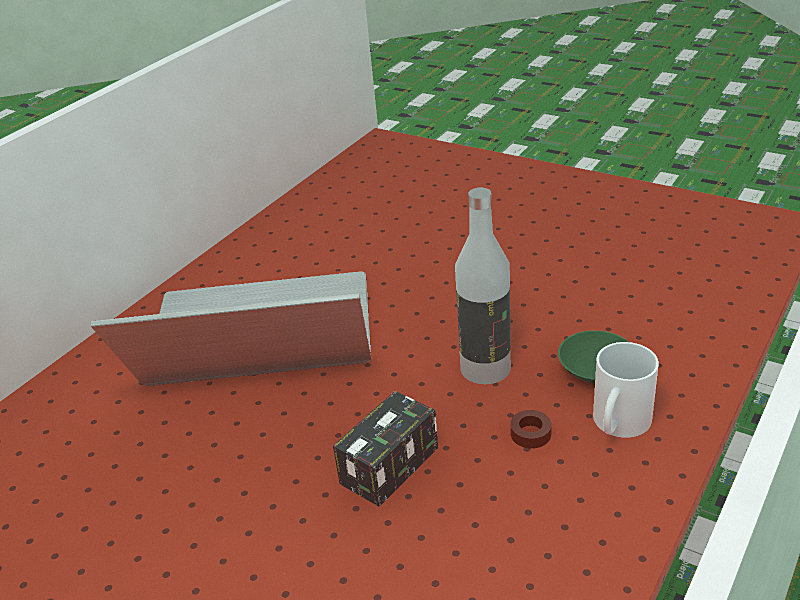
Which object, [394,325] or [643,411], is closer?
[643,411]

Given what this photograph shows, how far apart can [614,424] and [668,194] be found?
27.01 inches

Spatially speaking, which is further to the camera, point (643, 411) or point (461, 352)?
point (461, 352)

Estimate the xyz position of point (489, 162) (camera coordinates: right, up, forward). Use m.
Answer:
(0.190, 0.292, 1.880)

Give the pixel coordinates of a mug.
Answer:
(625, 396)

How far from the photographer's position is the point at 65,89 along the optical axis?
452.3 centimetres

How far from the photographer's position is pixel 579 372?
51.57 inches

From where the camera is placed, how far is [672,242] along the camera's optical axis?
1.577 m

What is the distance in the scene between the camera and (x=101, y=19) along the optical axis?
4.393m

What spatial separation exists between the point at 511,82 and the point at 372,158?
7.769 feet

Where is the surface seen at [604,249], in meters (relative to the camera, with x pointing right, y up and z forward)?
(0.364, 0.090, 1.576)

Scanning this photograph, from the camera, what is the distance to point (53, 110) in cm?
430.7

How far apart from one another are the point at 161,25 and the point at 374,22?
3.577ft

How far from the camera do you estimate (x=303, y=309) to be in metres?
1.185

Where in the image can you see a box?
(386, 447)

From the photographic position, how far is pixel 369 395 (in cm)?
131.3

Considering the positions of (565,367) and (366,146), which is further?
(366,146)

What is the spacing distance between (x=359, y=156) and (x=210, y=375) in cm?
76.0

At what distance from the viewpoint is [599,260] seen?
155.0 cm
